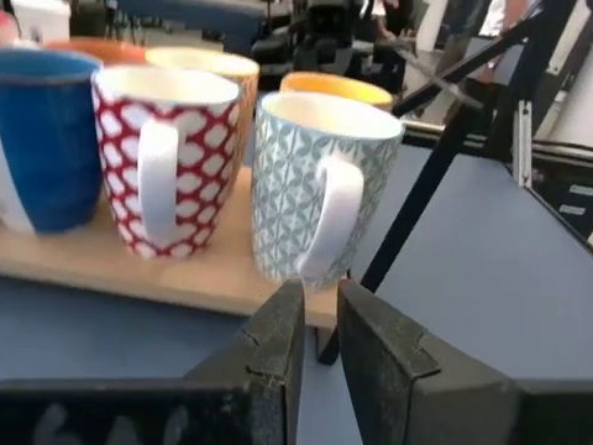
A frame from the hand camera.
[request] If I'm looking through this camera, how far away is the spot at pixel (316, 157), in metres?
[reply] 0.209 metres.
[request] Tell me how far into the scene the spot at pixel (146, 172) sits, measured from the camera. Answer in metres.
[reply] 0.193 metres.
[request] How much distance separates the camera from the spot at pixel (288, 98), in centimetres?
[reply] 26.0 centimetres.
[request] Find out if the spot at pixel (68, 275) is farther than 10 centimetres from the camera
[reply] Yes.
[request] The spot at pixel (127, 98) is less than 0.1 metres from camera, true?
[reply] No.
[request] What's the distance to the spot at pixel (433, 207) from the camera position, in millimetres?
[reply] 494 millimetres.
